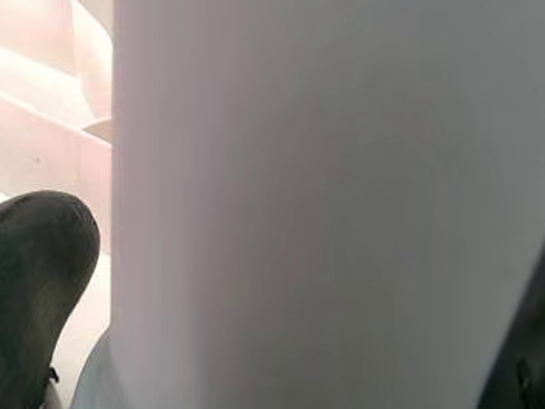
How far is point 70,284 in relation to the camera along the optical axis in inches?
2.80

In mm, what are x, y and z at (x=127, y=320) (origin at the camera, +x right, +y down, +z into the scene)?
(-16, 13, 70)

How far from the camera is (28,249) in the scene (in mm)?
66

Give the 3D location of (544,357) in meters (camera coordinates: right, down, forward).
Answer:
(0.031, 0.018, 0.077)

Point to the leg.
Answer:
(345, 96)

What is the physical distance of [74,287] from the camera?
0.240 feet

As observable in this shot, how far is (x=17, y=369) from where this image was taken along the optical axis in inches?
2.72

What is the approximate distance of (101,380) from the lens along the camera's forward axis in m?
0.075

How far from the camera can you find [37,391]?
70 millimetres

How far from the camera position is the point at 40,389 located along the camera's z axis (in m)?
0.070

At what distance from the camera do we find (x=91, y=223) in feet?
0.263
